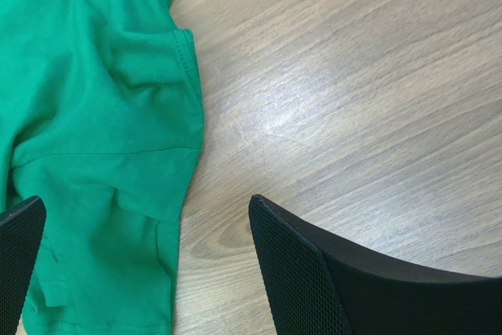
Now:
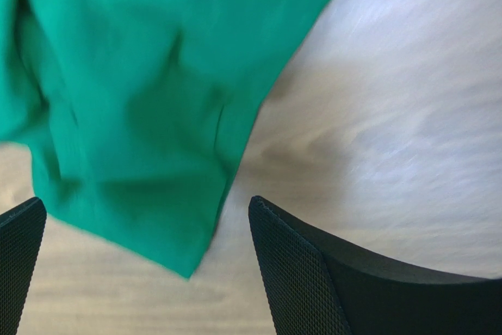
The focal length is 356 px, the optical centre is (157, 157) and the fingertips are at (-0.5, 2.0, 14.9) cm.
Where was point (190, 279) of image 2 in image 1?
out of view
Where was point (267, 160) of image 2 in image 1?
[195, 257]
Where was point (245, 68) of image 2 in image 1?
[163, 200]
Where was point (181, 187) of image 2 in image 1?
[140, 293]
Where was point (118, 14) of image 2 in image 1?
[74, 186]
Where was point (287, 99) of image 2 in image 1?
[196, 213]
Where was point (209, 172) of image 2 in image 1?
[158, 277]
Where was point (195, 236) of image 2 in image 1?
[159, 331]
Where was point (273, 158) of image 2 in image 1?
[199, 255]
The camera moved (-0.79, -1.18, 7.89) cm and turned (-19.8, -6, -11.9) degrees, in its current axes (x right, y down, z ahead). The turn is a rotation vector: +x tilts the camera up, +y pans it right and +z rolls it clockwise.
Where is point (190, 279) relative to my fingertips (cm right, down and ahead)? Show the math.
In image 1: out of view, so can't triangulate
Depth by eye ~ 21.1 cm
Right of the camera = (x - centre x) * depth / focal length = (190 - 157) * 21.1 / 356 = 2.0 cm
Down from the camera = (y - centre y) * depth / focal length = (279 - 157) * 21.1 / 356 = 7.2 cm
From the fingertips = (right, down, depth) - fingertips = (2.0, 7.2, 21.1) - (-0.5, 2.0, 14.9) = (2.5, 5.2, 6.2) cm
Would closing now pinch that exact spot? no
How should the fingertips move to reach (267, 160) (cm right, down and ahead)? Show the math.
In image 1: (195, 257)
Lens distortion: small
Corrected for the turn = (195, 257) rotated by (19.8, 6, 11.9) degrees = (223, 142)
Shift in x = 223 - 267 = -44 px
Pixels from centre = 223 - 157 = 66 px
Depth = (focal length * move right - pixels from centre * move ahead) / shift = (356 * (-0.79) - 66 * 7.89) / (-44) = (-281.24 - 520.74) / (-44) = -801.98 / (-44) = 18.2 cm
Right of the camera = (x - centre x) * depth / focal length = (267 - 157) * 18.2 / 356 = 5.6 cm
Down from the camera = (y - centre y) * depth / focal length = (160 - 157) * 18.2 / 356 = 0.2 cm
From the fingertips = (right, down, depth) - fingertips = (5.6, 0.2, 18.2) - (-0.5, 2.0, 14.9) = (6.1, -1.8, 3.3) cm
Would closing now pinch that exact spot? no
